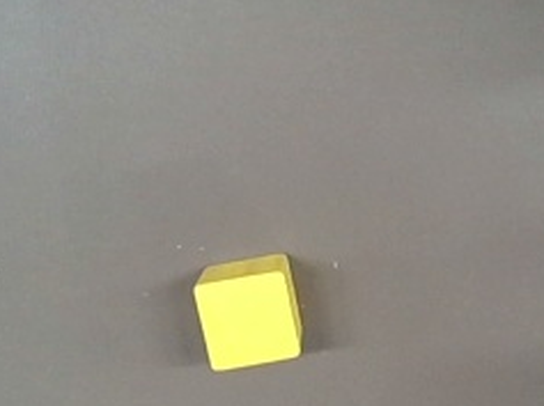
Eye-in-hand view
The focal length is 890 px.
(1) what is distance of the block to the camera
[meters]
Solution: 0.475
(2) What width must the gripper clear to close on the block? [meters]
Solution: 0.055
